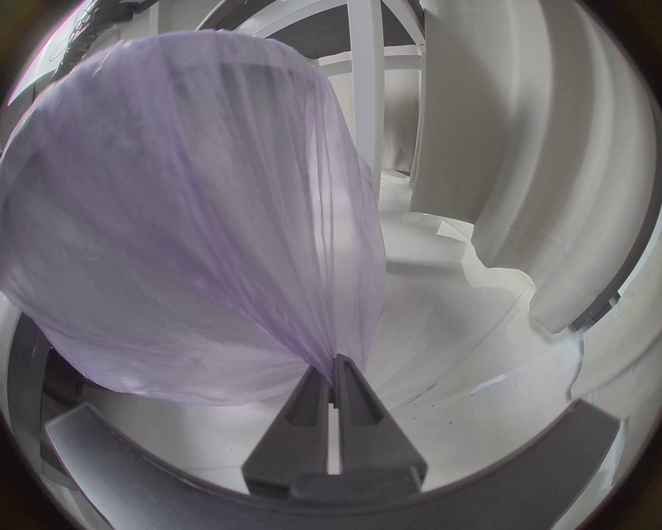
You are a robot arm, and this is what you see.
what depth is the surface at (398, 359) at
Use mm. Format: JSON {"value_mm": 191}
Depth of the surface at (386, 215) from the viewer, in mm? Format: JSON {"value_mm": 407}
Between the surface at (397, 213) and the surface at (487, 274), which is nearer the lens? Format: JSON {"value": "surface at (487, 274)"}
checking depth order, the surface at (383, 317) or the surface at (473, 224) nearer the camera? Format: JSON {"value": "surface at (383, 317)"}
Say the depth of the surface at (415, 263). Use mm. Format: JSON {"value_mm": 296}
